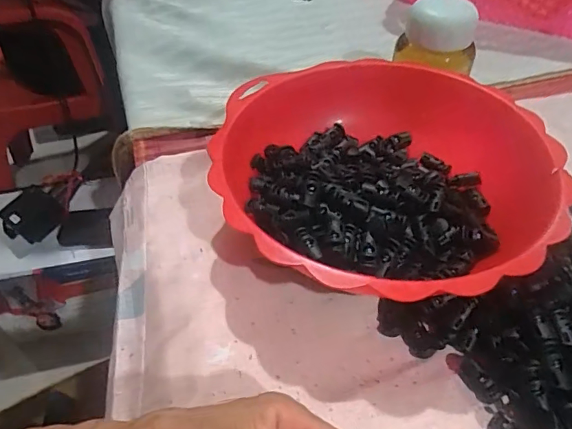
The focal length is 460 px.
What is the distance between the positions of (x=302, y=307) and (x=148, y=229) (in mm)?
142

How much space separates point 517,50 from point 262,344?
49.5 cm

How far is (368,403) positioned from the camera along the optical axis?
0.272 meters

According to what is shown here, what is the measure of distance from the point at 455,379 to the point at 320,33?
1.530 ft

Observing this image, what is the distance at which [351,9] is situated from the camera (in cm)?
63.3

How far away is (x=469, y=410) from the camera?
27.0cm

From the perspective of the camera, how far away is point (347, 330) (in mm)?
311

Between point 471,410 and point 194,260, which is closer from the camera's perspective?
point 471,410

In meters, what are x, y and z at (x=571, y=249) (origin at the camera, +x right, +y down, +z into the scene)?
(0.205, 0.025, 0.328)

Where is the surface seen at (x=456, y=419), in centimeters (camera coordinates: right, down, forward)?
(9.9, 11.9, 26.7)

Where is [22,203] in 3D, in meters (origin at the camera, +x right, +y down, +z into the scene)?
(-0.444, -0.018, 0.782)

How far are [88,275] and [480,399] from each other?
2.171ft

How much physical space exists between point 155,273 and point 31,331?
0.625 meters

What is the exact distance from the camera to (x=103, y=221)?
0.785m

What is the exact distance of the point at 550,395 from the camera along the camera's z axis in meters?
0.253

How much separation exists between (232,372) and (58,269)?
1.877ft

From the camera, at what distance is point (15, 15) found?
2.185 ft

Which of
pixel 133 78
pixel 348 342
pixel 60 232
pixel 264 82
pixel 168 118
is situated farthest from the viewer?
pixel 60 232

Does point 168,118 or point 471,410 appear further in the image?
point 168,118

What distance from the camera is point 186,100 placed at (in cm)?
49.2

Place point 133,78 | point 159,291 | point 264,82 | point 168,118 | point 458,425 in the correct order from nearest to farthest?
1. point 458,425
2. point 159,291
3. point 264,82
4. point 168,118
5. point 133,78

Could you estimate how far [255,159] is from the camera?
0.371 m

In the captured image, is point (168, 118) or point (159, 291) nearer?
point (159, 291)
